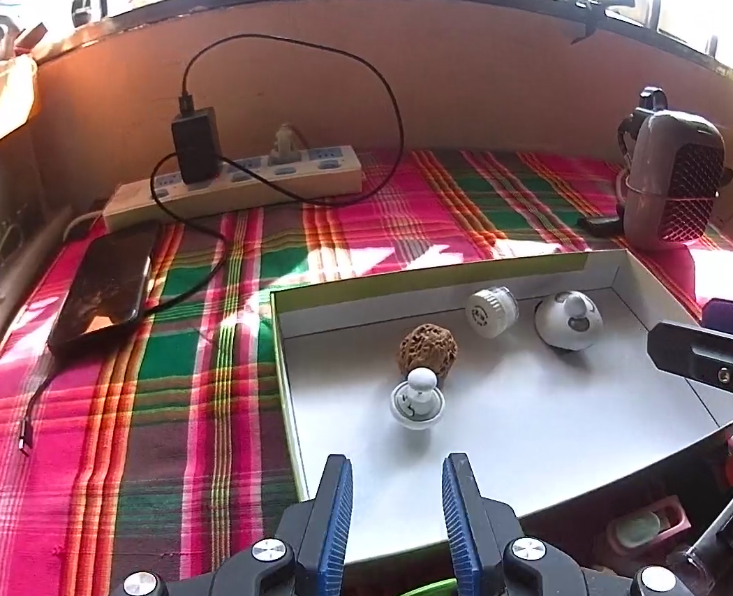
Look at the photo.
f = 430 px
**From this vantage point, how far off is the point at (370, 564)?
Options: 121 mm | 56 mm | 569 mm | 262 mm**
121 mm

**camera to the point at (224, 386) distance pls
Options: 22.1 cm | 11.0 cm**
22.1 cm

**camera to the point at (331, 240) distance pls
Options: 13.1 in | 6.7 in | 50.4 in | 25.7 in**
13.1 in

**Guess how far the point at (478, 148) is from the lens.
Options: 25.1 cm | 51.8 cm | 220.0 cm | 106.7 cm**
51.8 cm

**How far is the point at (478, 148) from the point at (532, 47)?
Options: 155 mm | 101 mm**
155 mm

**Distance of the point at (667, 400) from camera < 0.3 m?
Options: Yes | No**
Yes

